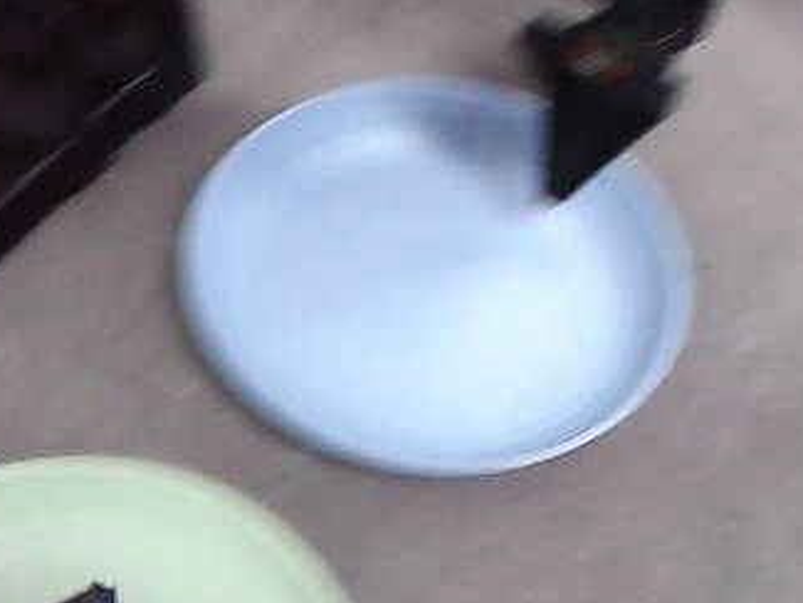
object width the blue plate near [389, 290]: 0.206 m
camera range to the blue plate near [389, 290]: 0.469 m
